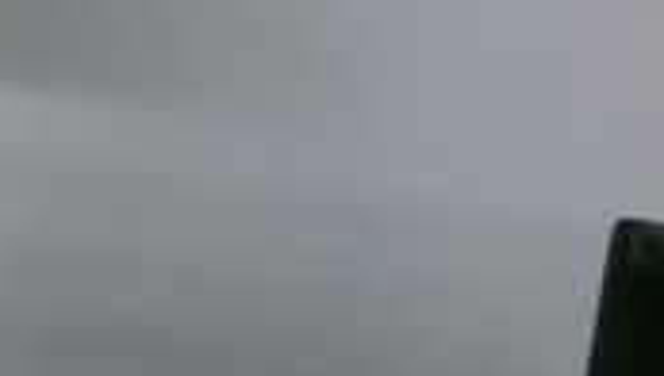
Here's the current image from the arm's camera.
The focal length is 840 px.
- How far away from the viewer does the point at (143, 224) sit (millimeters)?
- Approximately 259 millimeters.
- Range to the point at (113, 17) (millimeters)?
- Approximately 246 millimeters.
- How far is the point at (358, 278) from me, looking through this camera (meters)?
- About 0.281 meters from the camera.
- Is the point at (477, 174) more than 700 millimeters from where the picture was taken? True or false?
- False.
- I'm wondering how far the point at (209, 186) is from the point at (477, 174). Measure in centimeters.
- Roughly 8.7 centimeters.
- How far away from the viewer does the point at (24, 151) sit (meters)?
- 0.245 meters or so.
